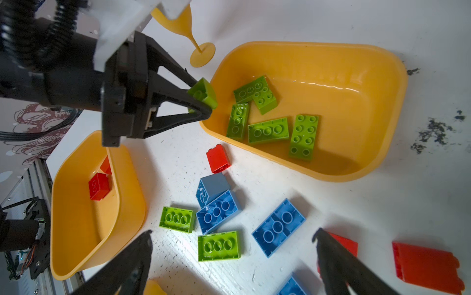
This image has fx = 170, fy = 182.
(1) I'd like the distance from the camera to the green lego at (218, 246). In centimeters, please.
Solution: That's 24.1 cm.
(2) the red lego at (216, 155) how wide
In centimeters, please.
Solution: The red lego at (216, 155): about 3.3 cm.
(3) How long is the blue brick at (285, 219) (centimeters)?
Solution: It's about 6.3 cm long.
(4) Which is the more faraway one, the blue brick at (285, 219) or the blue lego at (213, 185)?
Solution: I think the blue lego.
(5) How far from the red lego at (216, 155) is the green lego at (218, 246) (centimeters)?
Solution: The distance is about 13.0 cm.
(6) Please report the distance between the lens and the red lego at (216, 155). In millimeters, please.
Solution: The depth is 286 mm.
